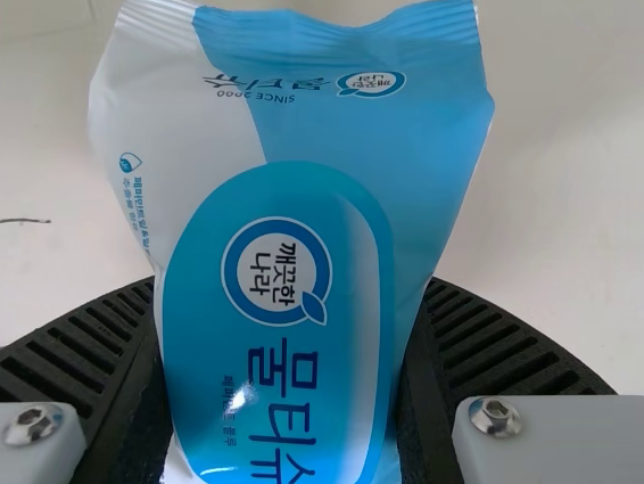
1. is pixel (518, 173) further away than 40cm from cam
No.
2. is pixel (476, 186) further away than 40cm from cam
No.
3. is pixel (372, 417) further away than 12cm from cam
No.
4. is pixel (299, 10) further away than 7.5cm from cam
Yes.
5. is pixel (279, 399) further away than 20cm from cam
No.
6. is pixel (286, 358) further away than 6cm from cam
Yes.
